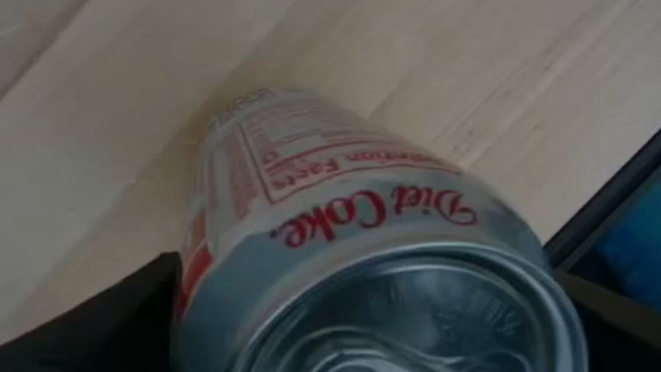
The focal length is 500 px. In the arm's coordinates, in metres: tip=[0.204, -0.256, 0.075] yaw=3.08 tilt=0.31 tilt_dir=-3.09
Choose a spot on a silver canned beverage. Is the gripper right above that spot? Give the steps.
Silver canned beverage: pixel (377, 345)
Going straight down, the gripper lands at: (356, 281)
Error right in the image ≈ -0.013 m (measured in the arm's xy plane; from this camera angle, the point appears right of the landing spot)
Error up in the image ≈ 0.011 m (measured in the arm's xy plane; from this camera angle, the point appears below the landing spot)
Image right, in the arm's axes = (cos(yaw), sin(yaw)) = (cos(3.08), sin(3.08)) = (-0.998, 0.062)
Image up, in the arm's axes = (-sin(yaw), cos(yaw)) = (-0.062, -0.998)
Move = error right * image right + error up * image up = -0.013 * (-0.998, 0.062) + 0.011 * (-0.062, -0.998) = (0.012, -0.012) m
New position = tip + move = (0.204, -0.256) + (0.012, -0.012) = (0.216, -0.268) m
Distance to move = sqrt(0.012^2 + (-0.012)^2) = 0.017 m
Lined up (within 0.02 m)? 0.017 < 0.02, so yes
